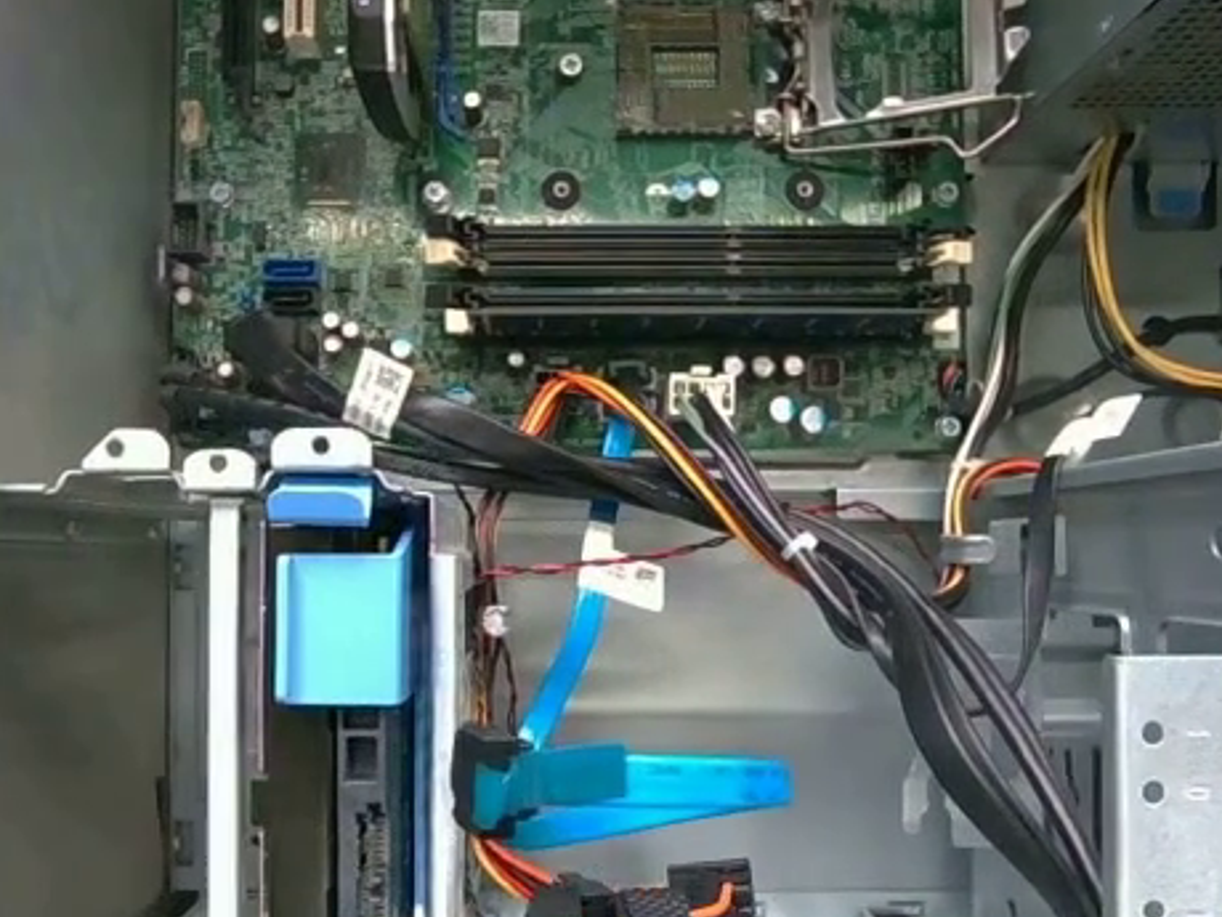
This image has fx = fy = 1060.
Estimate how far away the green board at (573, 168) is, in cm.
32.6
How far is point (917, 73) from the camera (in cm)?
32.1
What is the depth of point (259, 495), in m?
0.186
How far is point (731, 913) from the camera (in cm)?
19.1
